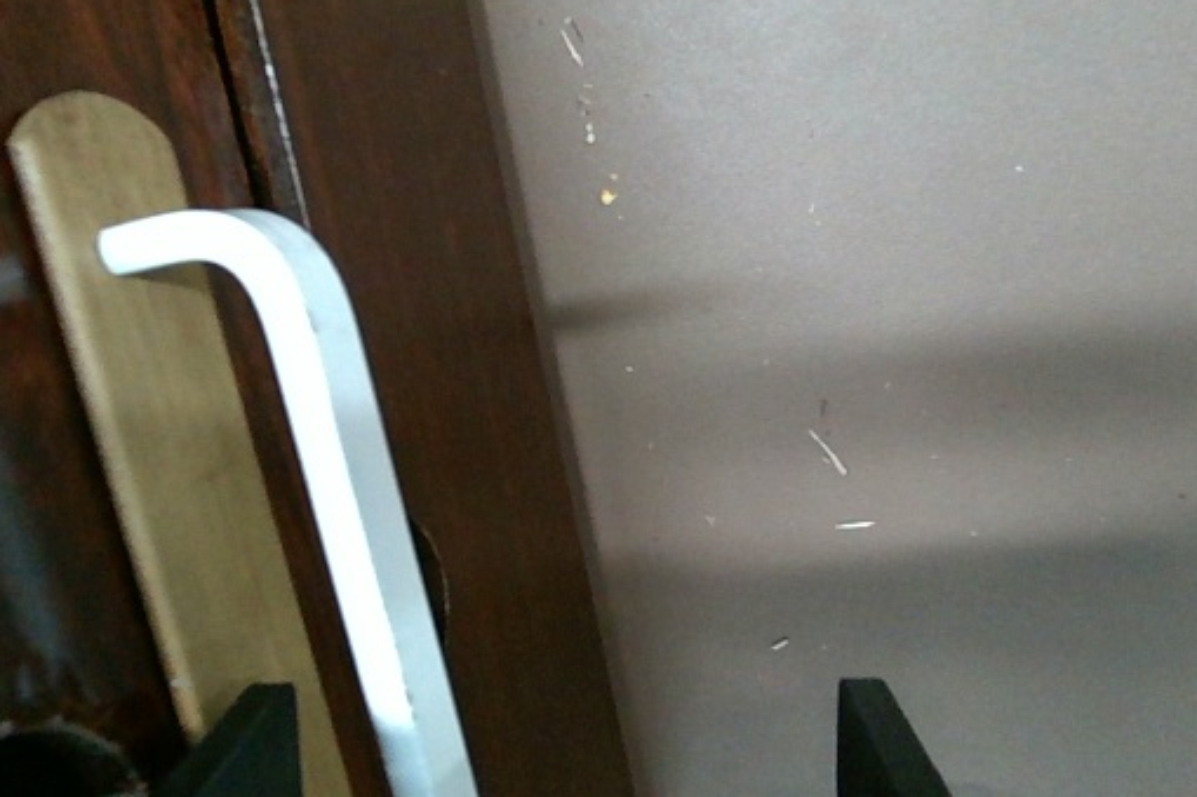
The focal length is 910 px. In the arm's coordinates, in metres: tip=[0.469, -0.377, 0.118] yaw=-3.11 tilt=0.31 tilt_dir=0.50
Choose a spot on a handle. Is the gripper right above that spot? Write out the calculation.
Handle: at (288, 276)
Spot straight below the gripper: (707, 467)
Error right in the image: about -0.029 m
Error up in the image: about 0.081 m
Image right, in the arm's axes = (cos(yaw), sin(yaw)) = (cos(-3.11), sin(-3.11)) = (-1.000, -0.032)
Image up, in the arm's axes = (-sin(yaw), cos(yaw)) = (0.032, -1.000)
Move = error right * image right + error up * image up = -0.029 * (-1.000, -0.032) + 0.081 * (0.032, -1.000) = (0.032, -0.080) m
New position = tip + move = (0.469, -0.377) + (0.032, -0.080) = (0.501, -0.457) m
Length of the move = sqrt(0.032^2 + (-0.080)^2) = 0.086 m
Lined up (within 0.02 m)? 0.086 >= 0.02, so no
